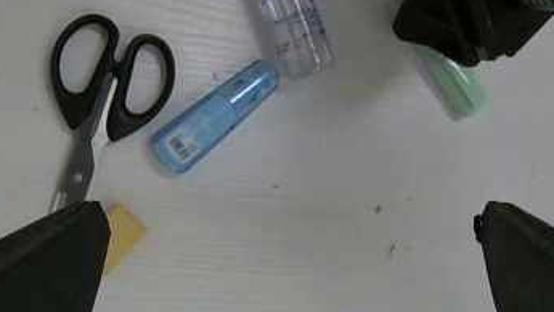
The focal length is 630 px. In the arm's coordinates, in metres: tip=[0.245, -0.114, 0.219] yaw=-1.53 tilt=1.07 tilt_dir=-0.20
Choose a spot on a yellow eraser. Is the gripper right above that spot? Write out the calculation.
Yellow eraser: pixel (127, 229)
Where the gripper would land: (153, 223)
Gap right in the picture ≈ -0.014 m
Gap up in the picture ≈ -0.002 m
Picture right, in the arm's axes = (cos(yaw), sin(yaw)) = (cos(-1.53), sin(-1.53)) = (0.041, -0.999)
Picture up, in the arm's axes = (-sin(yaw), cos(yaw)) = (0.999, 0.041)
Move = gap right × picture right + gap up × picture up = -0.014 × (0.041, -0.999) + (-0.002) × (0.999, 0.041) = (-0.003, 0.014) m
Target = tip + move = (0.245, -0.114) + (-0.003, 0.014) = (0.242, -0.100) m
Length of the move = √((-0.003)² + 0.014²) = 0.014 m
Lined up (within 0.02 m)? 0.014 < 0.02, so yes
